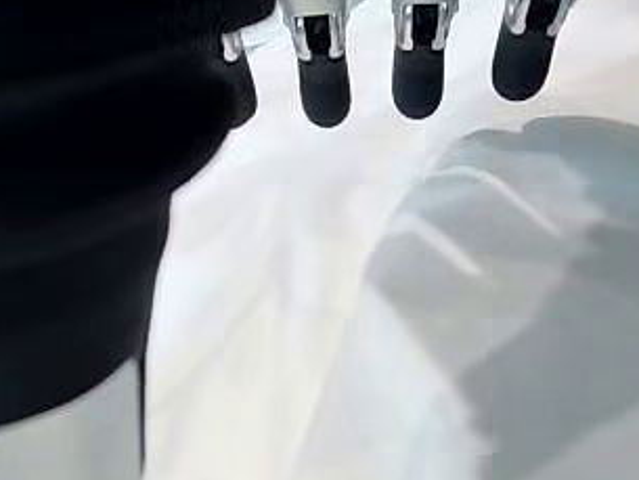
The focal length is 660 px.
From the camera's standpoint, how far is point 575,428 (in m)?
0.158

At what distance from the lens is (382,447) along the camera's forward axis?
17.9 cm

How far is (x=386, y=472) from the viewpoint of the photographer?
6.92 inches

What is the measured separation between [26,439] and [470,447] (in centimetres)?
11.8

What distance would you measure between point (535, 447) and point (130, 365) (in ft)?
0.375

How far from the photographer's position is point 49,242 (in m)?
0.060

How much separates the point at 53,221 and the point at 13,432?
1.02 inches

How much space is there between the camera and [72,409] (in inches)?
2.89

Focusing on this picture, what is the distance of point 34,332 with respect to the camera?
0.066 meters

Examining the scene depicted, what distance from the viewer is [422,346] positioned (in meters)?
0.181

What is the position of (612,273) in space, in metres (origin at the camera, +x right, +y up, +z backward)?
(0.077, -0.008, -0.174)

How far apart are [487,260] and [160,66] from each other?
0.143 meters

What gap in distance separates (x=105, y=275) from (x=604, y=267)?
0.145 meters

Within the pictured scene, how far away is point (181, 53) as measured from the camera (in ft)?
0.204

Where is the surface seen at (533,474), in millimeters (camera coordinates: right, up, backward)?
(49, -54, -157)

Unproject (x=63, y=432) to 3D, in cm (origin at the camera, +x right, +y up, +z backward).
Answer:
(-2.8, -2.1, -7.4)

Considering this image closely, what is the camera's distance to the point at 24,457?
0.239ft
